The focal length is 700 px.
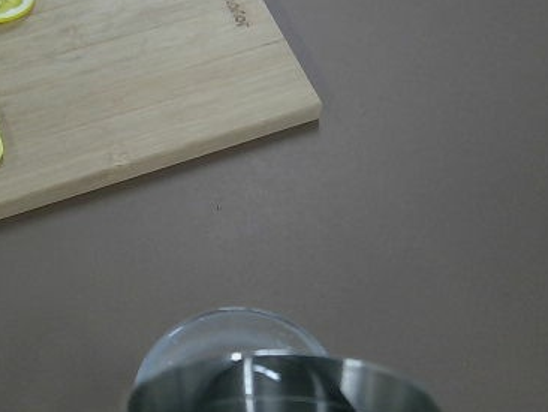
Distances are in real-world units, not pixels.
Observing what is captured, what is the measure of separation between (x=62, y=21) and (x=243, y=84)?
144 mm

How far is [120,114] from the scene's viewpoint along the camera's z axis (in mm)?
470

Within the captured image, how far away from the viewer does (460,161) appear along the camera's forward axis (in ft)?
1.603

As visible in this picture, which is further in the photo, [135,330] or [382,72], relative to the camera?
[382,72]

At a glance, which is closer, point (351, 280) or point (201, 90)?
point (351, 280)

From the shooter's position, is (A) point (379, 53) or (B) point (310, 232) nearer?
(B) point (310, 232)

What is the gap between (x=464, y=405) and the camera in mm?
401

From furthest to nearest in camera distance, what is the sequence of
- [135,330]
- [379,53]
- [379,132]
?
[379,53]
[379,132]
[135,330]

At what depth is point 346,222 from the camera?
0.457m

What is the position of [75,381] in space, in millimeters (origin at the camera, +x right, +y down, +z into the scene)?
(-115, 101, 389)

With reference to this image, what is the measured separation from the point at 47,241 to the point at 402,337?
0.748ft

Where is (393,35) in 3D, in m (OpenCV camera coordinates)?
(0.089, -0.128, 0.545)

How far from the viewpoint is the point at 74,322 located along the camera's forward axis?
408 millimetres

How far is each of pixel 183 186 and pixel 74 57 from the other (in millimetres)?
127

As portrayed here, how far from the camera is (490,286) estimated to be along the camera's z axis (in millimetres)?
440

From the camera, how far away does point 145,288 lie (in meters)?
0.423

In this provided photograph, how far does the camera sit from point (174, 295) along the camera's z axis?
42.1cm

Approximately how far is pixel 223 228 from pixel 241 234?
1.2 centimetres

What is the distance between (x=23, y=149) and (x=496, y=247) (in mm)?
312

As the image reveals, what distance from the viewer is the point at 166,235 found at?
0.442 m

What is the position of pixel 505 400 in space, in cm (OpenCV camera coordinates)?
(13.1, 11.1, 40.4)

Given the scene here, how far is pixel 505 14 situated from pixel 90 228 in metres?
0.356

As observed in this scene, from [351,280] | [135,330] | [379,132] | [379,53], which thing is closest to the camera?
[135,330]
